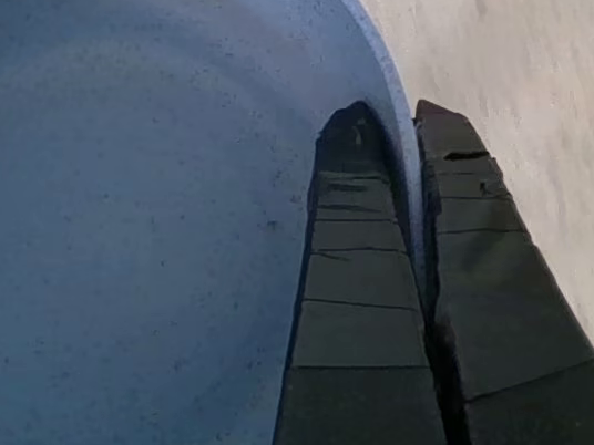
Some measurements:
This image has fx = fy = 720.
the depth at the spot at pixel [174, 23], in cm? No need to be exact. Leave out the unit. 15
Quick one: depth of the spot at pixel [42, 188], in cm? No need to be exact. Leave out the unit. 16
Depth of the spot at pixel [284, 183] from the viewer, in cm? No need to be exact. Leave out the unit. 15
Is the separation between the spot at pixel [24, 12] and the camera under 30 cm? yep
